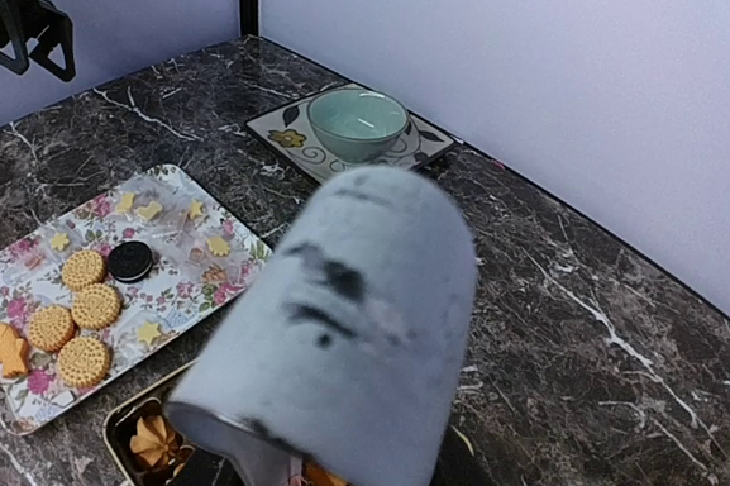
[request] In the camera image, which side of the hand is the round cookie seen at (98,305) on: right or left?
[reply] left
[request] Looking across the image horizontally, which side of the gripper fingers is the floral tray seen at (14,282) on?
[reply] left
